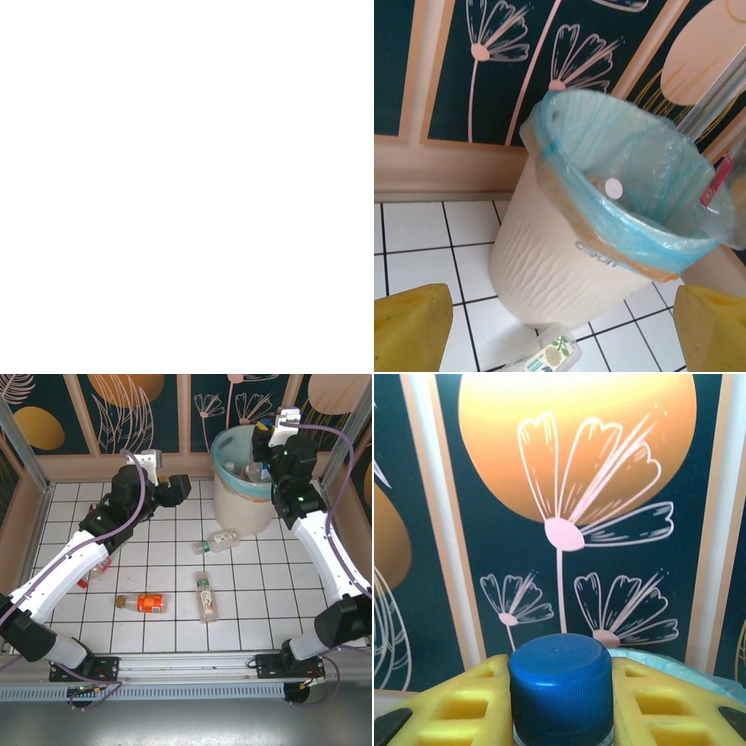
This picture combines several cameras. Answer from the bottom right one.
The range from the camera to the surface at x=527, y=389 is 34 cm.
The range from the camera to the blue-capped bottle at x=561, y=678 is 7 cm.
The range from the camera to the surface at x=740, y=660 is 44 cm.
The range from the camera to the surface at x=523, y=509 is 39 cm.
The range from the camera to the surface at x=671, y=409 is 33 cm.
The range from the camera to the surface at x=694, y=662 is 45 cm.
